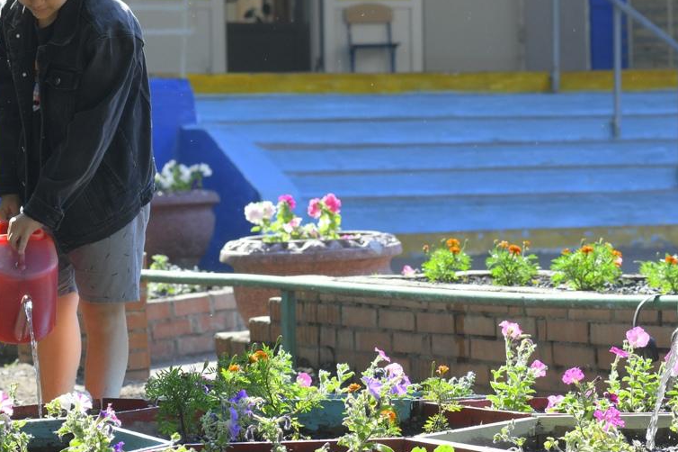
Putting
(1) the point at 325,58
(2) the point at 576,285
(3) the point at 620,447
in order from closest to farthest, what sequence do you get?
(3) the point at 620,447 → (2) the point at 576,285 → (1) the point at 325,58

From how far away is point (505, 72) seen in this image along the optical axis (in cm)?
3112

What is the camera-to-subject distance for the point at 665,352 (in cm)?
1097

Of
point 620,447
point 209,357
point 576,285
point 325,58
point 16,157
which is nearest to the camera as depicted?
point 620,447

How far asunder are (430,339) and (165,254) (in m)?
9.91

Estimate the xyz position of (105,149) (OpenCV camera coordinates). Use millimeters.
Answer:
(-660, -218, 9762)

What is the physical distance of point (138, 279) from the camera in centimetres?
1035

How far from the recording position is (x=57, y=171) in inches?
377

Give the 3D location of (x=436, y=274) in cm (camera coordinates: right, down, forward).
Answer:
(37, 18, 1308)

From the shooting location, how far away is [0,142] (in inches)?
401

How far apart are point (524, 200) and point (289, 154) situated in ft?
5.76

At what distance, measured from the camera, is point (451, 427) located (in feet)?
29.9

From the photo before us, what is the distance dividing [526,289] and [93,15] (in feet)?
7.98

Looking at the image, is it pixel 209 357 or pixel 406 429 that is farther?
pixel 209 357

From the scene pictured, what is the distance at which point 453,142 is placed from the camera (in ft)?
85.8

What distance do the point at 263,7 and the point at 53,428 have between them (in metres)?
26.4

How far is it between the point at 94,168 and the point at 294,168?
14602 millimetres

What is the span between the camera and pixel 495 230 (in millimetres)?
23204

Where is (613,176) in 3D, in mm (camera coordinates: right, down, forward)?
(2038, -363, 25514)

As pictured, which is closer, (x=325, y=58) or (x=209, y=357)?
(x=209, y=357)

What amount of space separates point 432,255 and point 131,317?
93.1 inches

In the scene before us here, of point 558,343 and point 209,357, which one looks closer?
point 558,343

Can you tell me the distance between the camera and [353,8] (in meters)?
34.5
